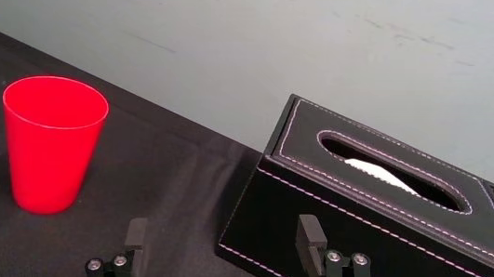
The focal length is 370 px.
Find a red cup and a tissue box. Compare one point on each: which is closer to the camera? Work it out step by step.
Red cup: pixel (57, 114), depth ≈ 27.2 cm
Tissue box: pixel (426, 240), depth ≈ 21.3 cm
Compare the depths: 21.3 < 27.2
Answer: tissue box
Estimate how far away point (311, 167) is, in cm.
23.2
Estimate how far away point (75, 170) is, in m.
0.239
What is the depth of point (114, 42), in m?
0.748
